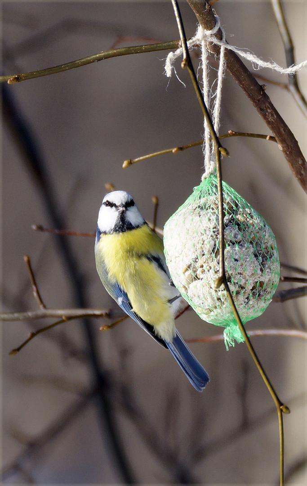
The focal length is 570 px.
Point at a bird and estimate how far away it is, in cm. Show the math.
Pixel: (141, 278)
Opposite edges: (103, 198), (198, 390)
Size in pixels = sqrt((198 - 103)^2 + (390 - 198)^2) = 214 px
Actual size ≈ 12.1 cm
Depth = focal length * actual size / size in pixels = 570 * 12.1 / 214 = 32.2 cm
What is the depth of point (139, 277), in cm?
31.4
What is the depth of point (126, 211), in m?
0.315
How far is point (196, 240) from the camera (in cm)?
25.1
